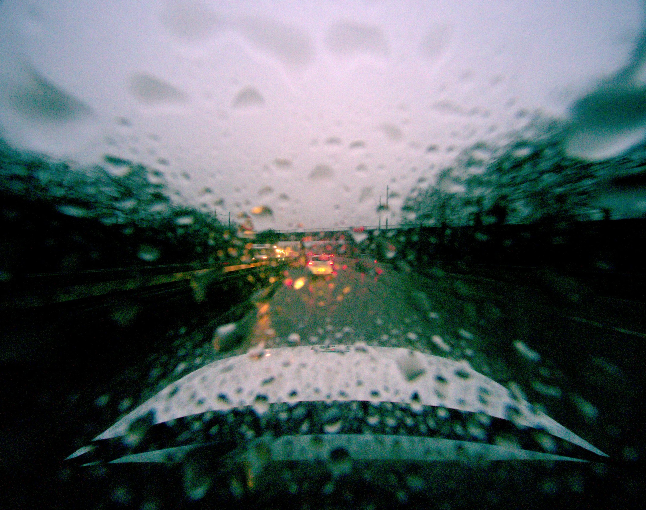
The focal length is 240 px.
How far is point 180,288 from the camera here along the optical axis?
572 centimetres

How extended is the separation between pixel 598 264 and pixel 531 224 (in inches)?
189

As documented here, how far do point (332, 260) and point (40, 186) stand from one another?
22743 mm

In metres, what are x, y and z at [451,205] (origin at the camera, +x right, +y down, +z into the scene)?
(13.83, -5.24, 26.91)

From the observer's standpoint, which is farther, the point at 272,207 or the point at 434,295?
the point at 272,207

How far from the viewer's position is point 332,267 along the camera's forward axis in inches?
581

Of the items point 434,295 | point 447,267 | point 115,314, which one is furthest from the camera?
point 447,267

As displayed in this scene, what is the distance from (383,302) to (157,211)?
30.3 meters

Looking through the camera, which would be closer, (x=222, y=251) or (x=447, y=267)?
(x=222, y=251)

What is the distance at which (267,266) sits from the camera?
12.5m

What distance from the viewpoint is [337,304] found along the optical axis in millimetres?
7379

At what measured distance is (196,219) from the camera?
35.1 ft

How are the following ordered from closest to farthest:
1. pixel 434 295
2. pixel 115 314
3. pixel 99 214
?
pixel 115 314 < pixel 434 295 < pixel 99 214

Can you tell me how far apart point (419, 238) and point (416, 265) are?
8.47 meters

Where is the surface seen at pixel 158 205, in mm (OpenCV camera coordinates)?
(-20283, -5688, 29056)

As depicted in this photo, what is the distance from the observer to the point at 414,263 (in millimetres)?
29372

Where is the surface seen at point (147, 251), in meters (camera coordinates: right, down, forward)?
(-21.20, -0.20, 28.40)

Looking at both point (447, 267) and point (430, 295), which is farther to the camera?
point (447, 267)

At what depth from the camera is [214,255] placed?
1178 centimetres

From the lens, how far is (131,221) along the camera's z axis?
91.5 feet

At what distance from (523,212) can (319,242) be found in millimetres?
10732

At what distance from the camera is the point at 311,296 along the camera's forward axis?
14.4 m

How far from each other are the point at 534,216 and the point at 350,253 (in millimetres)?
12674
